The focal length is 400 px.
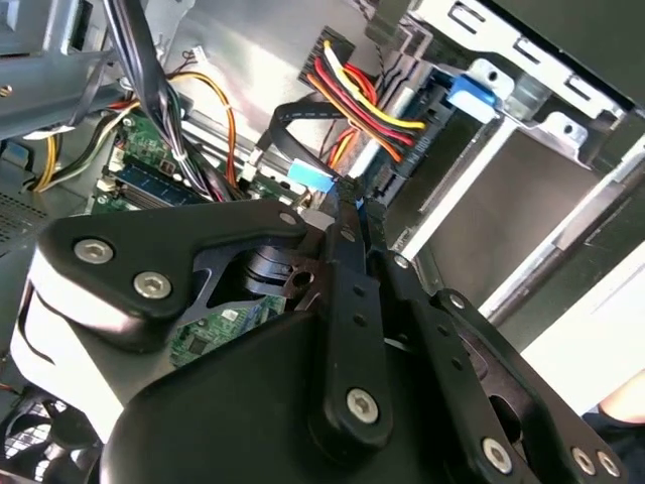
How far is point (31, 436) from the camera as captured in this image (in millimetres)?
302

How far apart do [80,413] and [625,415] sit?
0.533 m

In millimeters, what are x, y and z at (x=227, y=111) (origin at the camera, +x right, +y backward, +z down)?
(-66, -283, -91)

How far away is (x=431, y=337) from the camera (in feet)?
0.287

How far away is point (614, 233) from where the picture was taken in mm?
148

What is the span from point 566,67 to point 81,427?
15.15 inches

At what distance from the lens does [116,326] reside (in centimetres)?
6.6

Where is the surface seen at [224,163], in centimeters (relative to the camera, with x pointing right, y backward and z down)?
(-7.5, -31.2, -6.0)

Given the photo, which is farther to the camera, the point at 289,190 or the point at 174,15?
the point at 289,190

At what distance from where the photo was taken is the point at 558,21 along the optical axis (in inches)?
4.66

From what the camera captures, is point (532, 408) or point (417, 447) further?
point (532, 408)

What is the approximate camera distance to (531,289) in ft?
0.535

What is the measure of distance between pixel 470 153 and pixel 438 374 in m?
0.108

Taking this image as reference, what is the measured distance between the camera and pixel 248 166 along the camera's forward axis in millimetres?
258

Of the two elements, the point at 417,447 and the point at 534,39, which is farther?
the point at 534,39

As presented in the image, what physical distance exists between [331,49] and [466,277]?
15.1 cm

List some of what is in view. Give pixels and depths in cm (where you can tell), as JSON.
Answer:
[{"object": "flat black wire", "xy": [293, 112]}, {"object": "light-blue plug", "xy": [309, 176], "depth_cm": 16.6}]

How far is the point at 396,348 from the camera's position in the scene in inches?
3.56
